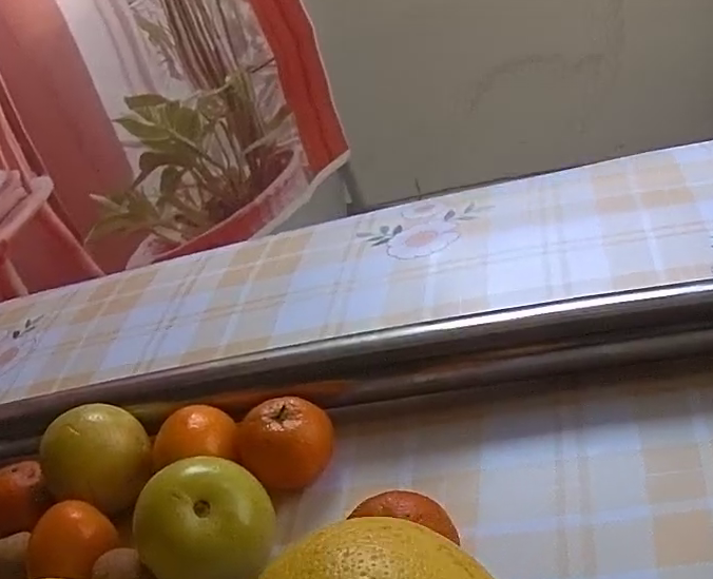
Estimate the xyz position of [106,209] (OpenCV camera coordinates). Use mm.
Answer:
(-325, -112, 994)

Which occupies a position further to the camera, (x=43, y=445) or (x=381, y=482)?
(x=43, y=445)

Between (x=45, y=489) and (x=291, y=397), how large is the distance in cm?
11.1

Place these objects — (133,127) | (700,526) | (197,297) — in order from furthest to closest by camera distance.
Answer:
(133,127)
(197,297)
(700,526)

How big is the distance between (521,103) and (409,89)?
20.0 centimetres

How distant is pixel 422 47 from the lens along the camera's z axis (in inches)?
52.66

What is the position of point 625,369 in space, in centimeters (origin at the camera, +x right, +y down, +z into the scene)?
(10.0, 2.8, 28.2)

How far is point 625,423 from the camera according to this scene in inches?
10.28

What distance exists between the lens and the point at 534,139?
4.637 ft

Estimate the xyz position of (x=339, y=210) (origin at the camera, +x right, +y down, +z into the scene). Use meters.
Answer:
(-0.030, -0.136, 1.353)

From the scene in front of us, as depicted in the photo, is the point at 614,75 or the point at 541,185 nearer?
the point at 541,185

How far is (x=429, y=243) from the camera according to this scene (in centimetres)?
40.8

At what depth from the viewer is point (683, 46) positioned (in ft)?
4.167

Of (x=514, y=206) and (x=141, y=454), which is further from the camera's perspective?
(x=514, y=206)

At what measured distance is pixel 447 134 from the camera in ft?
4.671

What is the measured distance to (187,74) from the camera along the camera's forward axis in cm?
105.6

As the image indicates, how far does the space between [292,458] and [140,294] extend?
0.230 m

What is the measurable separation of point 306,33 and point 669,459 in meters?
1.088

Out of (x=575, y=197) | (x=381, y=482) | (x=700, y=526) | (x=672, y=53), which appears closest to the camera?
(x=700, y=526)

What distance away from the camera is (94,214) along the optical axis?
3.219 ft

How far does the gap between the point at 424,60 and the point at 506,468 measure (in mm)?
1184

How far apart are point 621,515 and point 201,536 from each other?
133 mm

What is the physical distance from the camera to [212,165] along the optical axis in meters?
1.104
